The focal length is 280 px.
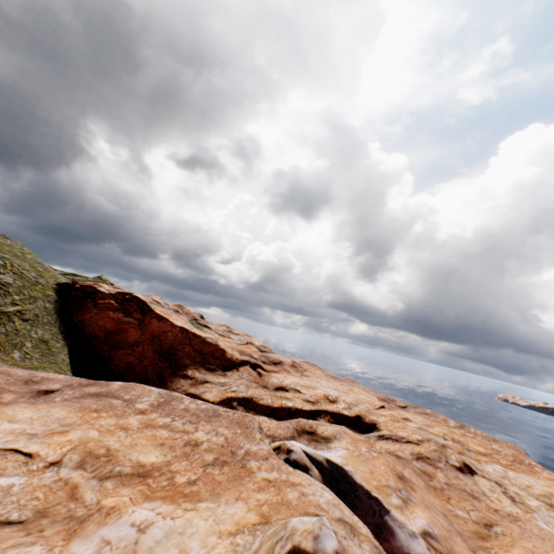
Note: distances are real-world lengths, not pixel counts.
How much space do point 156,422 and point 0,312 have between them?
21844 millimetres

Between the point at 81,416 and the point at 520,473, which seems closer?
the point at 81,416

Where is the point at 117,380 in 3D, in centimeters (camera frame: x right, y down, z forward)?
(-1709, 1107, 2964)

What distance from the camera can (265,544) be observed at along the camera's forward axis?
32.4 feet

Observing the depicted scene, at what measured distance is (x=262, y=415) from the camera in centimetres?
2884

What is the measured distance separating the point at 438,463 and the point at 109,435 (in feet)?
84.2

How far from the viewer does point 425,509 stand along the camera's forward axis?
16.5m

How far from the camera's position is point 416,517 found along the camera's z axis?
1542 centimetres

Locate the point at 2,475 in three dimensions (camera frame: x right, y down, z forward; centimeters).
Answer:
(-1157, 836, 1166)

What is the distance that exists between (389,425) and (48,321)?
37892 mm

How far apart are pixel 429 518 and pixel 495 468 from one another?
28700mm

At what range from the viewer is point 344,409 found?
30828 mm

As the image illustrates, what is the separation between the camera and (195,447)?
51.7 feet

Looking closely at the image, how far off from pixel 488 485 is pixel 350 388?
72.7 ft

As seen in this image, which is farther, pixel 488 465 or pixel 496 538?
pixel 488 465

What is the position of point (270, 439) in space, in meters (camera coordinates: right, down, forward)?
(-0.47, 11.84, 20.20)

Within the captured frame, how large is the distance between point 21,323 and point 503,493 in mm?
46806

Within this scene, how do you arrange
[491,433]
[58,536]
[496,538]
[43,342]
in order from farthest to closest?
[491,433], [43,342], [496,538], [58,536]

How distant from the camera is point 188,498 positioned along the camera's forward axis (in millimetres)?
12648

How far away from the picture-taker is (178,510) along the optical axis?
11859mm

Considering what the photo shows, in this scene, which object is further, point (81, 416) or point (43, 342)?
point (43, 342)

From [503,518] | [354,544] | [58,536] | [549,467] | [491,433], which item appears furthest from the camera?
[491,433]

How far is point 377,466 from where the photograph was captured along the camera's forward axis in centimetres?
1823
